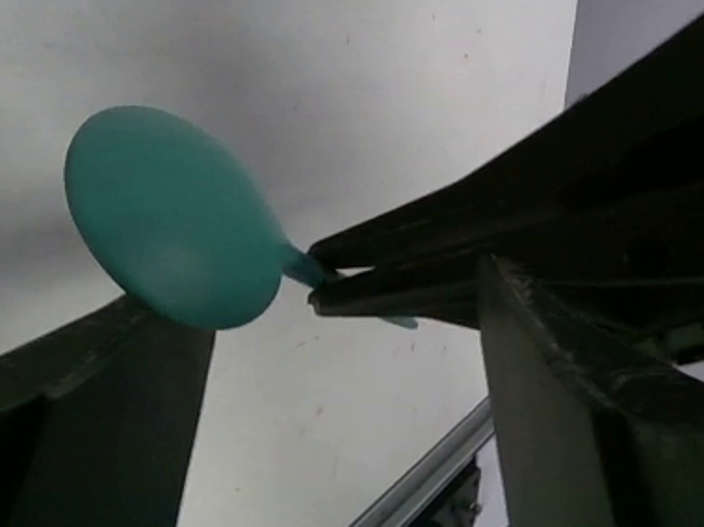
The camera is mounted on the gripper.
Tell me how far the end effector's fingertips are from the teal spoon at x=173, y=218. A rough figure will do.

5cm

